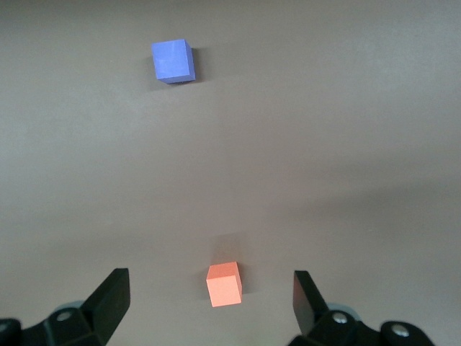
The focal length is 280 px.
To come in line with the gripper, should the blue block at pixel 173,61 be moved right or left in this photo? Answer: right
what's the camera-frame offset from the cube at pixel 223,277 to the blue block at pixel 173,61 (left/right, up/down, forward/back)? Answer: 8 cm to the left; 40 cm up; 8 cm back
